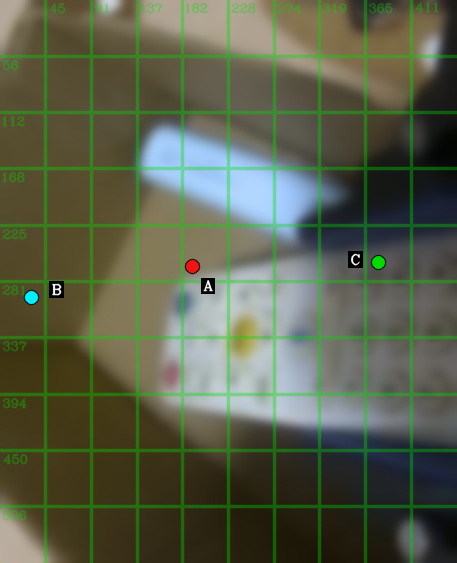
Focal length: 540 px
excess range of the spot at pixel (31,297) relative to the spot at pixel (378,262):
112 millimetres
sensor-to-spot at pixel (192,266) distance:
237 millimetres
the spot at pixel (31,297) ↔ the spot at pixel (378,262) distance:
163 millimetres
